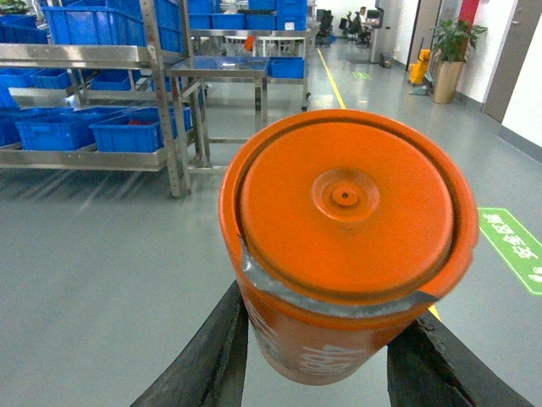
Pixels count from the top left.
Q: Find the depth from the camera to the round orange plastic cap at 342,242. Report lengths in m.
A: about 0.063 metres
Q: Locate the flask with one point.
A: I don't see any flask in this image.
